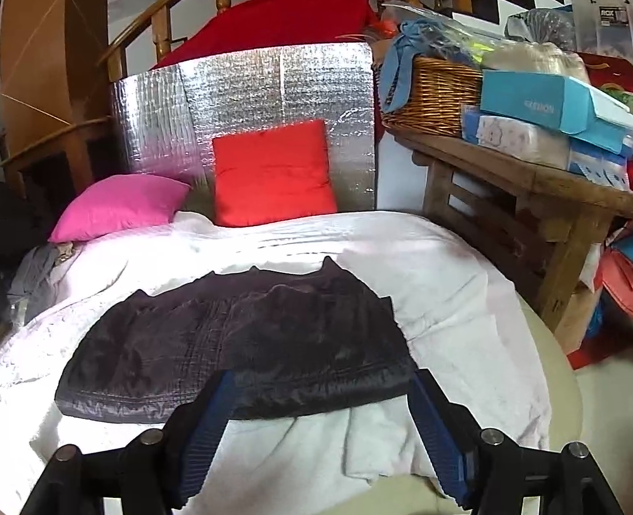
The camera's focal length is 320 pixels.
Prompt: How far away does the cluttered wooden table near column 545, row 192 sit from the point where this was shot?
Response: 43.3 centimetres

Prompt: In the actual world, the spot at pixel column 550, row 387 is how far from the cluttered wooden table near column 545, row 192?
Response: 31.9 centimetres

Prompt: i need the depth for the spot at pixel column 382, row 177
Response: 125.1 centimetres

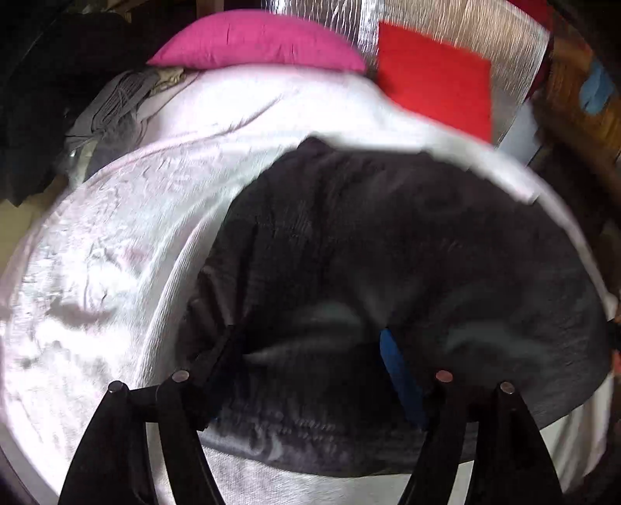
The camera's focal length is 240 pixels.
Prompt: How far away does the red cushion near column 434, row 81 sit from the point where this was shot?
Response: 44.3 centimetres

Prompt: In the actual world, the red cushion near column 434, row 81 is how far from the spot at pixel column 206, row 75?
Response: 58.4 centimetres

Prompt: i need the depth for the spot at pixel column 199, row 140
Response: 30.1 centimetres

